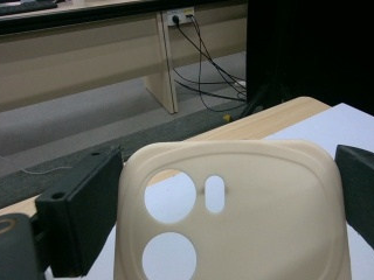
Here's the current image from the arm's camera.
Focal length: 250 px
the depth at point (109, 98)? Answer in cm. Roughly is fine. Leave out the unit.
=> 215
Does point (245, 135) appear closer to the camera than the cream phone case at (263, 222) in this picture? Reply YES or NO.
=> NO
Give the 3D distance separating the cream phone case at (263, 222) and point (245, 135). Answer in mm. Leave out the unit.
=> 424
